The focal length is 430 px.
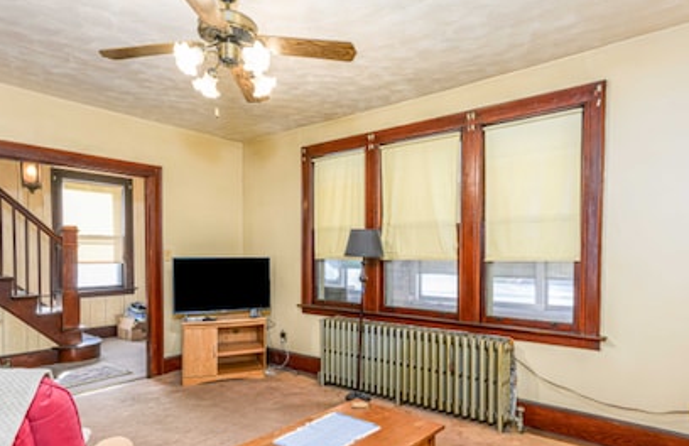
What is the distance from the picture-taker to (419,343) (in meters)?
3.57

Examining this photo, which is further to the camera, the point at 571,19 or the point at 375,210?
the point at 375,210

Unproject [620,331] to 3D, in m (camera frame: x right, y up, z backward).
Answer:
(1.87, -0.75, -2.83)

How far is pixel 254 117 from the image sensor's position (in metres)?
4.48

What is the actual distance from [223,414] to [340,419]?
5.54ft

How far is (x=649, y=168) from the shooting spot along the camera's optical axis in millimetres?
2804

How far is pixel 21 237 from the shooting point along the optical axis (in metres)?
5.56

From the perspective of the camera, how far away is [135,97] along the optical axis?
3952 millimetres

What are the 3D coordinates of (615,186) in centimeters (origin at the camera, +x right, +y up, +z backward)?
(183, 23, -292)

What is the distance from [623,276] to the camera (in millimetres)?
2846

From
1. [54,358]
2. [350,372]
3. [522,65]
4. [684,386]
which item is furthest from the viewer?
[54,358]

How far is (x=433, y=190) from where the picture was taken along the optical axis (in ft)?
12.5

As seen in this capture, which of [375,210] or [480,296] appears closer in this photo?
[480,296]

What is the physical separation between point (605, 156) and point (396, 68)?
1.60m

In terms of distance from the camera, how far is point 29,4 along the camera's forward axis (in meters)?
2.55

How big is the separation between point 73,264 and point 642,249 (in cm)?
601

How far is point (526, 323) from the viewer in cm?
325

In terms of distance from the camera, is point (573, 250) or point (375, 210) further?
point (375, 210)

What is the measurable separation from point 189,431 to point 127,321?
154 inches

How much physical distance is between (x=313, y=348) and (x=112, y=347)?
3217 millimetres

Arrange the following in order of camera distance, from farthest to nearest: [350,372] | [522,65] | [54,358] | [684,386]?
1. [54,358]
2. [350,372]
3. [522,65]
4. [684,386]

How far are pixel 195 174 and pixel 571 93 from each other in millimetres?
3845

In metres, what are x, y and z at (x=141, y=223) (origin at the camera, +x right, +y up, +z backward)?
(-3.20, -0.05, -6.86)
